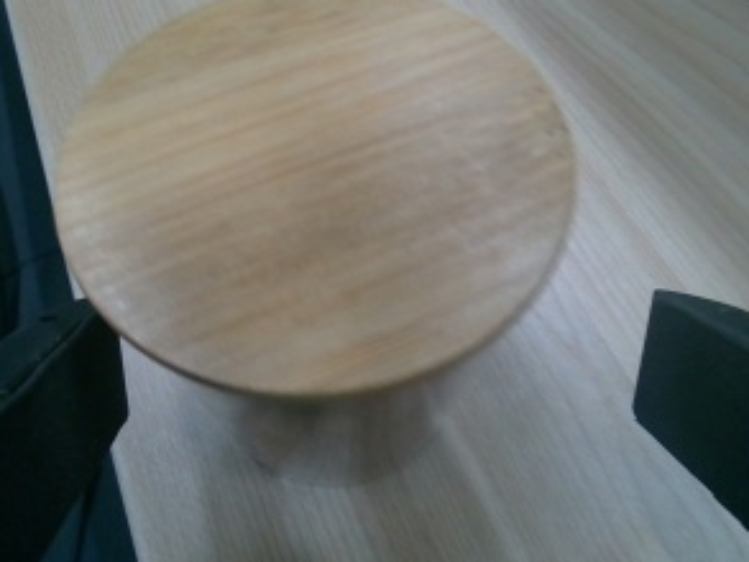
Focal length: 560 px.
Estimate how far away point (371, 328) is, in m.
0.06
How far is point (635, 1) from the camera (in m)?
0.21
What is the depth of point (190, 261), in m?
0.07
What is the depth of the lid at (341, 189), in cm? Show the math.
Physical span ≈ 6.6 cm
Edge pixels: (54, 189), (573, 189)
Span in the image = 573 − 54 = 519 px
Distance = focal length × physical span / span in the image = 560 × 6.6 / 519 = 7.1 cm
